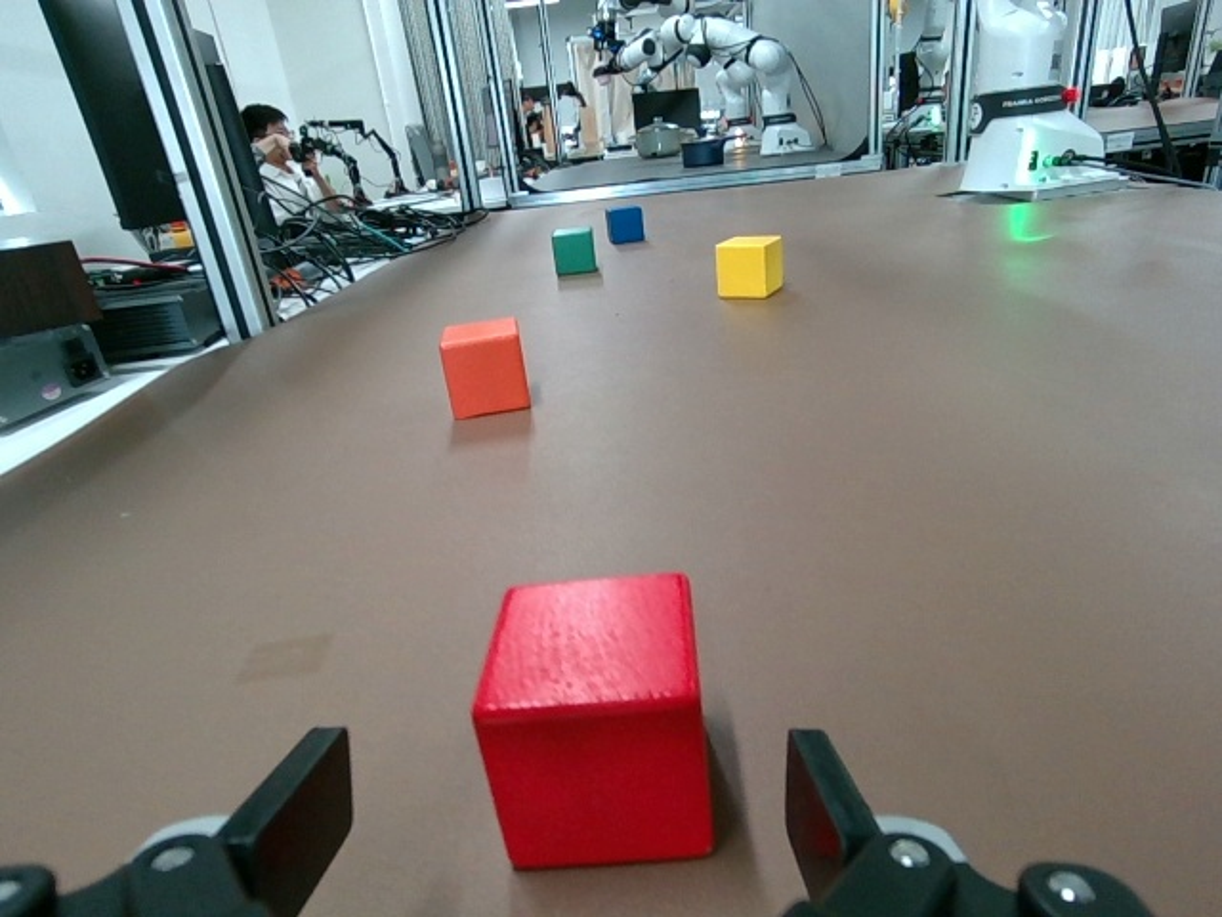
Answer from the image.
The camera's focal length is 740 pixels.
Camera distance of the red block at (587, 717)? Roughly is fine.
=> Roughly 154 millimetres.
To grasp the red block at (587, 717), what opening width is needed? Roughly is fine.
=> I'd say 48 millimetres.
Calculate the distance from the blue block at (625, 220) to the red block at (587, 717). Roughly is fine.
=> 1054 millimetres or so.
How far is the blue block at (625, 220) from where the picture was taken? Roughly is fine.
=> Roughly 1119 millimetres from the viewpoint.
